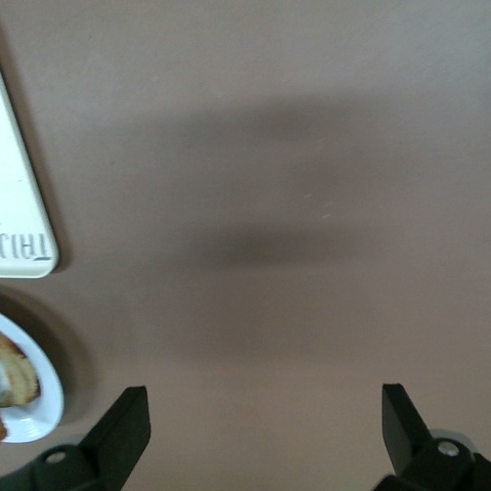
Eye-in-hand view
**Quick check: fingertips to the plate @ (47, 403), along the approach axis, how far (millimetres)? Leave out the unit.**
299

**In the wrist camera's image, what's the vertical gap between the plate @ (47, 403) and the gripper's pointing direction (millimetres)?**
down by 166

